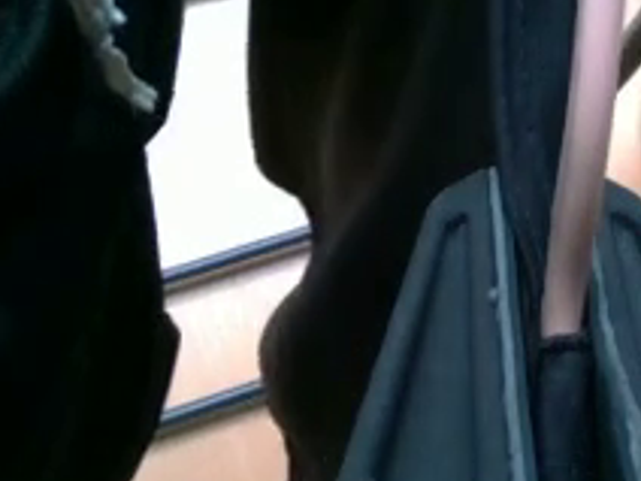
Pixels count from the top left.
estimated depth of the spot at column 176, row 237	1.2 m
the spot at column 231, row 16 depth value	1.3 m
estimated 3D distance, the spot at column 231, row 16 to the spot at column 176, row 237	0.3 m
